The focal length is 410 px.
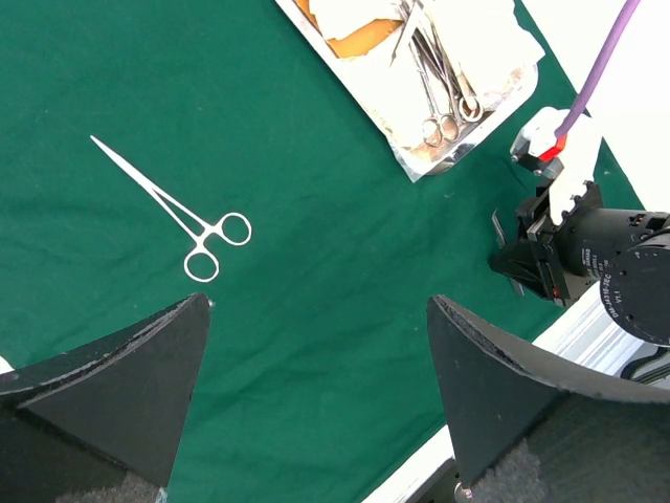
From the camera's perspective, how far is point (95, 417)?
0.258ft

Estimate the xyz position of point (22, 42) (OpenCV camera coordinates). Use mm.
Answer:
(-254, -175, 333)

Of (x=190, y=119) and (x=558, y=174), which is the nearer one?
(x=558, y=174)

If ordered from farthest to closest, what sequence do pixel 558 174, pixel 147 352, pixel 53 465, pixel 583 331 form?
pixel 583 331 → pixel 558 174 → pixel 147 352 → pixel 53 465

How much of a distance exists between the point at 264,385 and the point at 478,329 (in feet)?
1.041

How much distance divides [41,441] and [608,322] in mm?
555

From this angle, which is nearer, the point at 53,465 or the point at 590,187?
the point at 53,465

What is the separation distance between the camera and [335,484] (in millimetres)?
407

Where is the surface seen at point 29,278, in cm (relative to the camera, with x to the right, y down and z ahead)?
(-25.4, 1.8, 34.1)

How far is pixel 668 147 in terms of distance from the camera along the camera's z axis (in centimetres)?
48.2

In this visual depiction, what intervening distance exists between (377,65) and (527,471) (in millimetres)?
374

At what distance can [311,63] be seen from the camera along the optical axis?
1.263 ft

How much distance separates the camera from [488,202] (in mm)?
430

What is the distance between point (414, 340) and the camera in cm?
42.0

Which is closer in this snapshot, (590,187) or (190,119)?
(590,187)

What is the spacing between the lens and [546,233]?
311 mm

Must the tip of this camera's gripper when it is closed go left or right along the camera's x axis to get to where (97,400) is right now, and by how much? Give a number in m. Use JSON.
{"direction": "left", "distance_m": 0.041}

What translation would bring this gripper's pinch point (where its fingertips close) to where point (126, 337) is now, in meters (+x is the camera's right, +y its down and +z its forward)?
(-0.045, 0.003, -0.050)

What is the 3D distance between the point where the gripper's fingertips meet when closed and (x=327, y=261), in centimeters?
24.6

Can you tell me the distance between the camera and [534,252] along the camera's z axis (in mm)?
339

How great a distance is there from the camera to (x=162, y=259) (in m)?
0.364

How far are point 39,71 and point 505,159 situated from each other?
0.438 m

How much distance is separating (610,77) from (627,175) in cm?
11.3

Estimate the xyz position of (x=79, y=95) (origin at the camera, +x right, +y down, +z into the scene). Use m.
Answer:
(-0.214, -0.135, 0.344)

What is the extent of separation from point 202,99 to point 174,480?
34.7 cm

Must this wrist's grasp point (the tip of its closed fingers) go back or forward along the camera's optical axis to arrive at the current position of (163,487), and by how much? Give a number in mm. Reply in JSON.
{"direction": "back", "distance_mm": 38}

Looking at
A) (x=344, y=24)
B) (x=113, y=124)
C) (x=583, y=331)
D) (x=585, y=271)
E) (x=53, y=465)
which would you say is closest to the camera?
(x=53, y=465)
